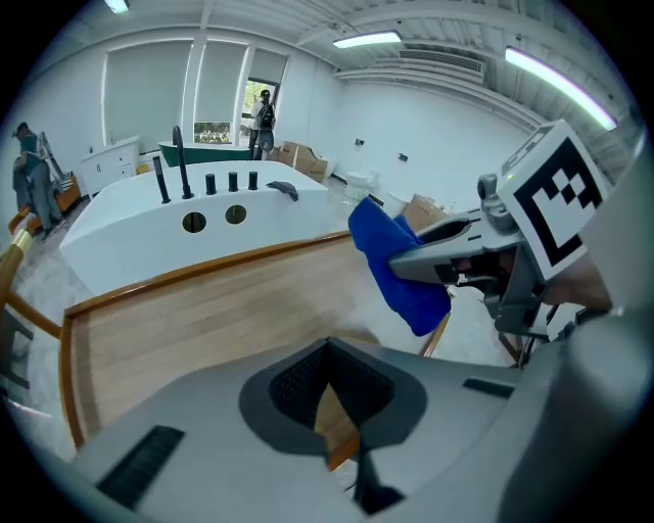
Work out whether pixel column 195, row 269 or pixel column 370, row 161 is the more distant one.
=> Pixel column 370, row 161.
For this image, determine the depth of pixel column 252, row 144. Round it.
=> 2.4 m.
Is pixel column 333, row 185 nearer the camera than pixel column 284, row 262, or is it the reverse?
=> Pixel column 284, row 262.
